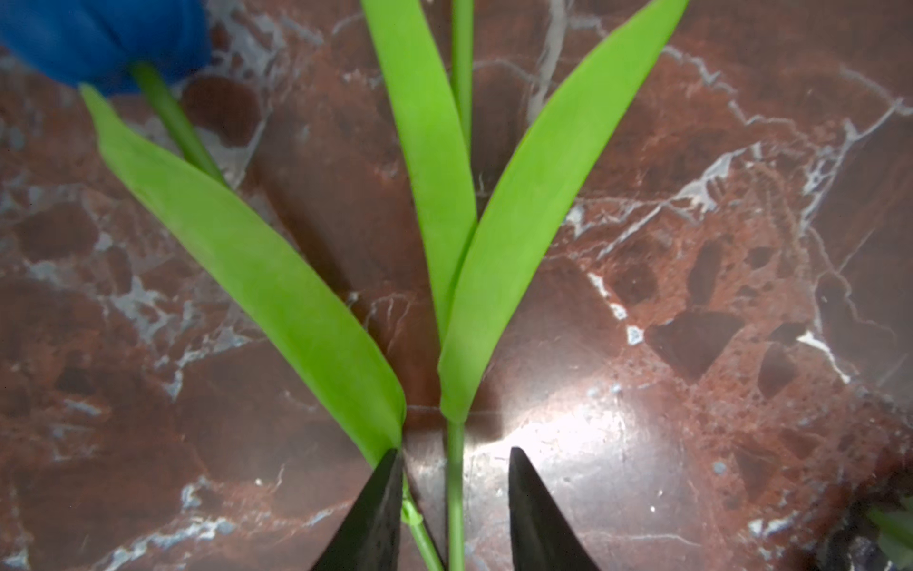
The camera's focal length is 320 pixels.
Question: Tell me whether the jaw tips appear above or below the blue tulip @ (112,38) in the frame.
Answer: below

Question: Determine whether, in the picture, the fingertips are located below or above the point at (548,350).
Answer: below

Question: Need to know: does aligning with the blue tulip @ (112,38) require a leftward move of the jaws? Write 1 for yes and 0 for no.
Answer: 1

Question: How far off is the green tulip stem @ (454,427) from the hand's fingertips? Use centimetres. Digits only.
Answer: 1.1

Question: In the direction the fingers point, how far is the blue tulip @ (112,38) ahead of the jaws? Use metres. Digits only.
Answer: 0.021

